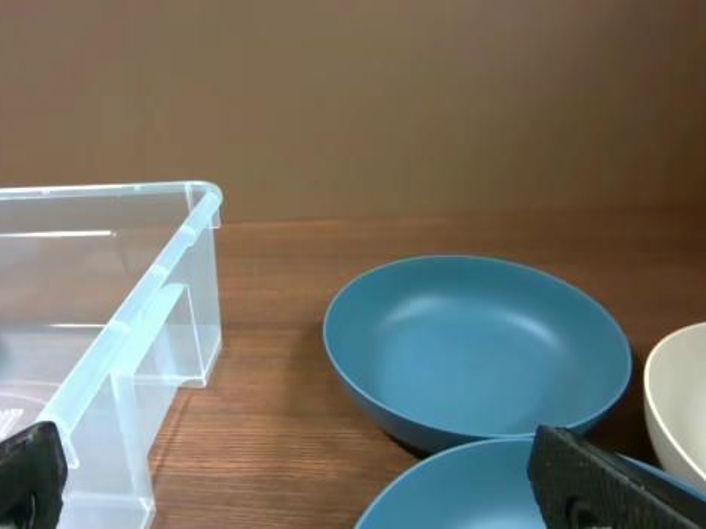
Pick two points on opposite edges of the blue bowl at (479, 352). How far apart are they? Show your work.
Real span: about 19.3 cm
Edges: (335, 367), (619, 328)
Apparent span = sqrt((619 - 335)^2 + (367 - 328)^2) = 287 px
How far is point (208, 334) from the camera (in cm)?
37.1
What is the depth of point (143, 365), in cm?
27.3
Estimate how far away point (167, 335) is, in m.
0.308
